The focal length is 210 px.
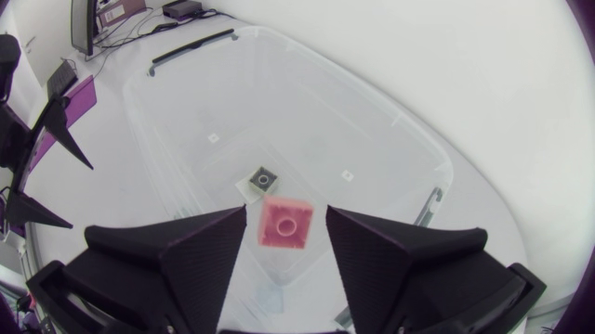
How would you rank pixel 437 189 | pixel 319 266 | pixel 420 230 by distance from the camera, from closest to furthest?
pixel 420 230, pixel 437 189, pixel 319 266

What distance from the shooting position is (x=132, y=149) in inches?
12.58

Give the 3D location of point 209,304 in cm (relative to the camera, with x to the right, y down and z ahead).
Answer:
(-3.3, 6.3, 6.8)

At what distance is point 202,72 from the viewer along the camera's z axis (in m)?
0.454

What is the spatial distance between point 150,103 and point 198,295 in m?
0.460

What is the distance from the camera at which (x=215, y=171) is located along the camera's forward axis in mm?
314

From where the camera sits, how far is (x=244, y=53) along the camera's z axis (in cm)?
51.2

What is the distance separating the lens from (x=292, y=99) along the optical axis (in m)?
0.417

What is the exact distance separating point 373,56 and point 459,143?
30.1 centimetres

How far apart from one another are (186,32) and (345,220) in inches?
31.21

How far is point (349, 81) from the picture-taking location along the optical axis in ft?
1.561

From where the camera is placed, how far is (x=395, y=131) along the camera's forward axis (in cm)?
39.7

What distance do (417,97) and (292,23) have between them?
1.333 feet

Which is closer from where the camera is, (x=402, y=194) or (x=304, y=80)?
(x=402, y=194)

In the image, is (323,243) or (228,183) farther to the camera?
(228,183)

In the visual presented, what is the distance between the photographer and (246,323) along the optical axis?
199mm

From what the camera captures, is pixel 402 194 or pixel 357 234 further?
pixel 402 194

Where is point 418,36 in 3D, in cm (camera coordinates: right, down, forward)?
(27.1, -25.1, 32.8)

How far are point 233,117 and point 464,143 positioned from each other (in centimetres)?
52.4

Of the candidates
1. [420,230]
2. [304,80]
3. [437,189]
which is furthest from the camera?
[304,80]

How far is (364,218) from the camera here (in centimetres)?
8.5

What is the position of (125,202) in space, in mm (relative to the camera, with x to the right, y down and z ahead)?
(-267, 76, 264)

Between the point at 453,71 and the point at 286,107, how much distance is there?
0.366 metres
